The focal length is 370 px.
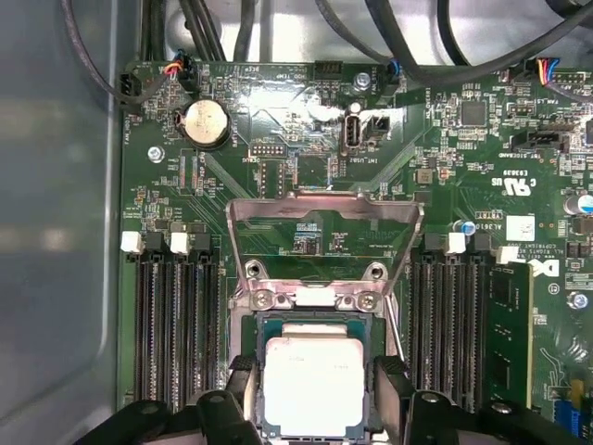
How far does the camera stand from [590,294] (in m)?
0.168

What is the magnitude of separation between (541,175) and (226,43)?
16.7 centimetres

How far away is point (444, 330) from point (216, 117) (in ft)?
0.465

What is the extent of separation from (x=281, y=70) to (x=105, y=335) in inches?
5.70

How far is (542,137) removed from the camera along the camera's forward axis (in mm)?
161

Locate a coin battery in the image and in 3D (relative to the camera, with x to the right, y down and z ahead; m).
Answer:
[206,121], at (-0.041, -0.047, 0.164)

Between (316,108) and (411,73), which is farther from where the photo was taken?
(316,108)

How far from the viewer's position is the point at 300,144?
6.70 inches

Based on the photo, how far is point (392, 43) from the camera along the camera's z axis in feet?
0.442

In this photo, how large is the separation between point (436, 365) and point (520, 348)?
1.53 inches

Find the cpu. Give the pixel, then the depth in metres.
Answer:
[315,385], 0.159 metres

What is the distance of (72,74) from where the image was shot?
136 millimetres

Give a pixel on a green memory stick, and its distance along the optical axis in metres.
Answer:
(510, 335), 0.146 metres

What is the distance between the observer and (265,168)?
170mm

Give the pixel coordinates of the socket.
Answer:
(305, 321)

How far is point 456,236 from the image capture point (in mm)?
151

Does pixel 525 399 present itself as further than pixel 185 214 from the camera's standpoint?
No

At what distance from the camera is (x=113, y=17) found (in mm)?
164

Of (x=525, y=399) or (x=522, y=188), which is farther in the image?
(x=522, y=188)

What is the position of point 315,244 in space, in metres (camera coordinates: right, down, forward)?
(0.009, 0.008, 0.170)

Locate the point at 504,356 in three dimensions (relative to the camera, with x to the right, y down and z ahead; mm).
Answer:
(86, 53, 149)
